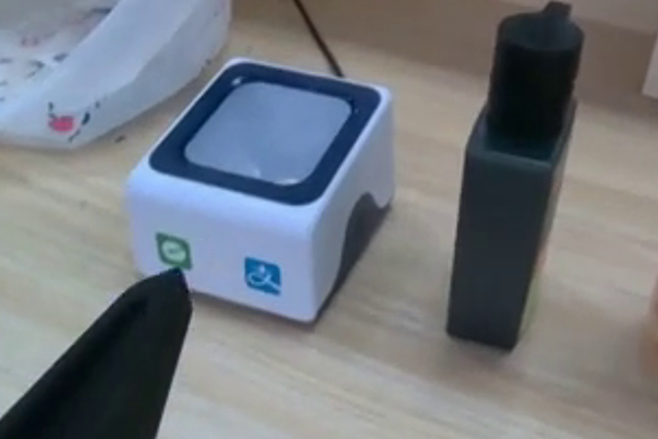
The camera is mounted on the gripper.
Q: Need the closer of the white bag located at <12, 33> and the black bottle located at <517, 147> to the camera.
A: black bottle
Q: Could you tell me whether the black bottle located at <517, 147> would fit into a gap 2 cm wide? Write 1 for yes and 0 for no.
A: 0
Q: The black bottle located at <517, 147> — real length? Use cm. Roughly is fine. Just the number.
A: 14
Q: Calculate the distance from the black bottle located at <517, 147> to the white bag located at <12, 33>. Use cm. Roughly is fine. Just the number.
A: 45
